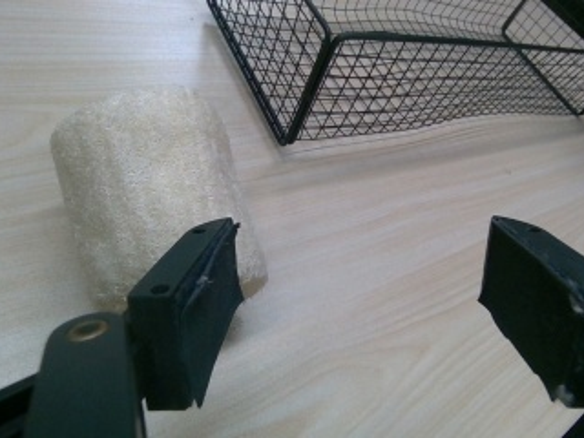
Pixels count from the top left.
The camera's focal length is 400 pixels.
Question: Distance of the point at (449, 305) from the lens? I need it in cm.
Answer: 21.7cm, roughly.

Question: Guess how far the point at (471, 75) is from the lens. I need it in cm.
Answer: Roughly 36.4cm.

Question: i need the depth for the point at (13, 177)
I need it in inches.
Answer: 7.3in, roughly.

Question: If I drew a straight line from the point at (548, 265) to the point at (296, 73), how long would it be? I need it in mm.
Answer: approx 248mm

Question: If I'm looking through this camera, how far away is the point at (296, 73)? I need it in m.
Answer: It's about 0.287m away.

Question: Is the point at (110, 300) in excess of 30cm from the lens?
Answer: no

